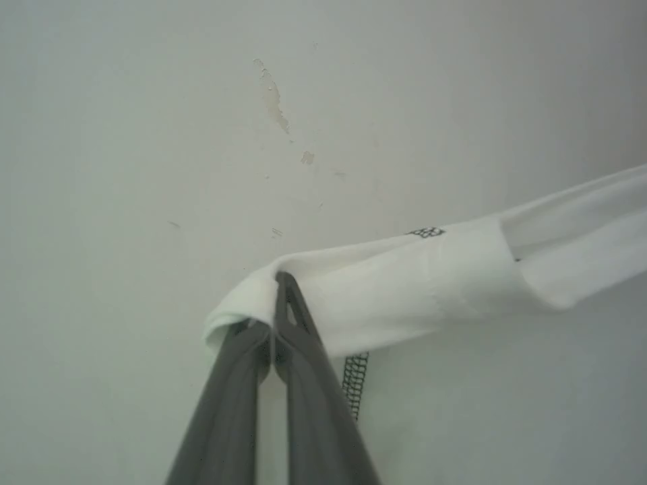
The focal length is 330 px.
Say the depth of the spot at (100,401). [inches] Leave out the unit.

14.5

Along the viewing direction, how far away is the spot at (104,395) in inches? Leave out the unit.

14.5

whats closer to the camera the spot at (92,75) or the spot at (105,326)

spot at (92,75)

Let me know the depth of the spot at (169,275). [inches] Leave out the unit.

14.8

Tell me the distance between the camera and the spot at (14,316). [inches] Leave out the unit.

12.4

